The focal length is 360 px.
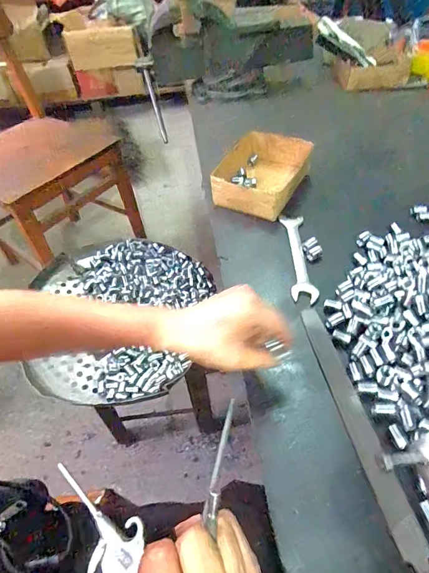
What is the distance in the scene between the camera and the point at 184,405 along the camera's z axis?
32.51 inches

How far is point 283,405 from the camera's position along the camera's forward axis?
0.377 metres

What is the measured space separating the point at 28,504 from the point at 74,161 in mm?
849

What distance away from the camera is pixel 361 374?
37.4 cm

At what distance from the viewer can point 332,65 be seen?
0.886 metres

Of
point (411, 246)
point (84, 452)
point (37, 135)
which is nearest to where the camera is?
point (411, 246)

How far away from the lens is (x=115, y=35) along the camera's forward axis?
6.660 feet

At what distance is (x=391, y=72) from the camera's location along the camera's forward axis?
0.844m

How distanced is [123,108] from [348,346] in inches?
89.51

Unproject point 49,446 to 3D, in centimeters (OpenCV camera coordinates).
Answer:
(-42.4, 41.1, 91.4)

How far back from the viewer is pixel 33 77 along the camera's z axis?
1.839m

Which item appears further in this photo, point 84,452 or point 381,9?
point 381,9

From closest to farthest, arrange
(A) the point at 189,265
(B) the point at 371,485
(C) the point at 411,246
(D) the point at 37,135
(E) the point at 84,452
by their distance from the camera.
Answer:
(B) the point at 371,485 → (C) the point at 411,246 → (A) the point at 189,265 → (E) the point at 84,452 → (D) the point at 37,135

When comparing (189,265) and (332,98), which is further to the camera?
(332,98)

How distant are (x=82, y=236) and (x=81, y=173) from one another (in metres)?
0.587

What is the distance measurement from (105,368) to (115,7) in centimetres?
209.8

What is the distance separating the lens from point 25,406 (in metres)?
0.978

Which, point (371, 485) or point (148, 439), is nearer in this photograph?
point (371, 485)

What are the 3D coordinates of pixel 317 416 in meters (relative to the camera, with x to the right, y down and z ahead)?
(0.105, 0.133, 0.363)

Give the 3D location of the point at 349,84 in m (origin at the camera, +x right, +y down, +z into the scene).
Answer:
(0.337, -0.504, 0.888)

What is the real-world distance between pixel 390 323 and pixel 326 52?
778 millimetres

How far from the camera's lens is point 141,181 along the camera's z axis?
5.655 feet

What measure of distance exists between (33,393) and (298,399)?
87.6 cm
